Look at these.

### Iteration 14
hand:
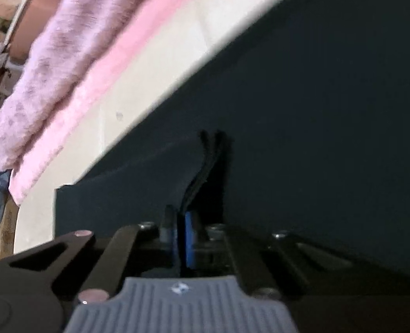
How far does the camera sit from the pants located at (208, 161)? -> about 15.6 cm
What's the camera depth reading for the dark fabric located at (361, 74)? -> about 11.0 cm

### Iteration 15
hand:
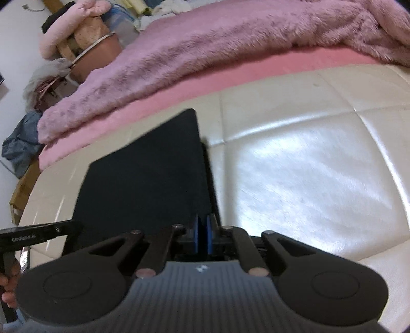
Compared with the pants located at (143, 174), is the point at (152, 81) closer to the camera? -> no
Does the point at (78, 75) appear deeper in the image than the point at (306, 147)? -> yes
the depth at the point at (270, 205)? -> about 17.8 cm
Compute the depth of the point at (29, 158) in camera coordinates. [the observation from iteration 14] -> about 62.4 cm
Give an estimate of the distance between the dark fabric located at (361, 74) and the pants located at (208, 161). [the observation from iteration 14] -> about 8.8 cm
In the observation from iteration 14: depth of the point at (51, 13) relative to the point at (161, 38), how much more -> about 119.3 cm
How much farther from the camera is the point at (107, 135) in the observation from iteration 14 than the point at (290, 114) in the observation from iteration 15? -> 11.2 cm
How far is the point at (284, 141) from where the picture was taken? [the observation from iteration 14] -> about 13.3 cm
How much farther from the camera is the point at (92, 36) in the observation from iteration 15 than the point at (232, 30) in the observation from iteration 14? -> 100.5 cm
